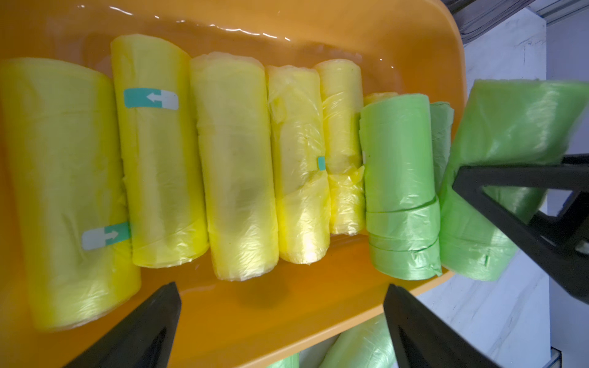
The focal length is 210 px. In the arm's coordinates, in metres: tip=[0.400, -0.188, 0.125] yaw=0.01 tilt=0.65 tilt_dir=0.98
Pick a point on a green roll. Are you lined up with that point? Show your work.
Green roll: pixel (399, 184)
Where the gripper would land if lowered straight down: (264, 265)
Offset right in the image ≈ 0.083 m
Offset up in the image ≈ 0.049 m
Image right, in the arm's axes = (cos(yaw), sin(yaw)) = (cos(0.01), sin(0.01)) = (1.000, 0.010)
Image up, in the arm's axes = (-sin(yaw), cos(yaw)) = (-0.010, 1.000)
Move = offset right × image right + offset up × image up = 0.083 × (1.000, 0.010) + 0.049 × (-0.010, 1.000) = (0.083, 0.050) m
Target = tip + move = (0.400, -0.188) + (0.083, 0.050) = (0.483, -0.138) m
Length of the move = √(0.083² + 0.050²) = 0.097 m
Lined up (within 0.02 m)? 0.097 ≥ 0.02, so no
